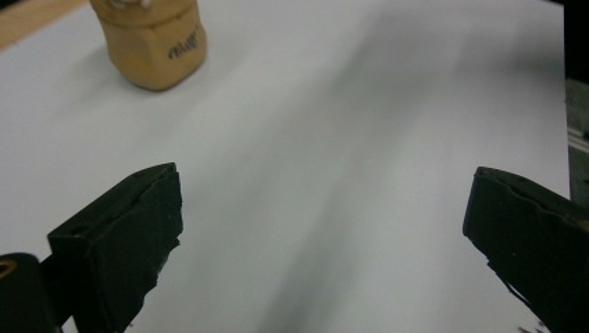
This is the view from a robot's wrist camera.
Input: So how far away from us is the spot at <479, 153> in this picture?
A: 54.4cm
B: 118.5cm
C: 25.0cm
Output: C: 25.0cm
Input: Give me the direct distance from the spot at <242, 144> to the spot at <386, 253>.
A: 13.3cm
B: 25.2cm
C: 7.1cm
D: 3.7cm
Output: A: 13.3cm
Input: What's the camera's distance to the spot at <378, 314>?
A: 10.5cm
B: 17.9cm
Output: B: 17.9cm
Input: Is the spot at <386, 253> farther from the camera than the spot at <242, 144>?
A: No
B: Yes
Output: A: No
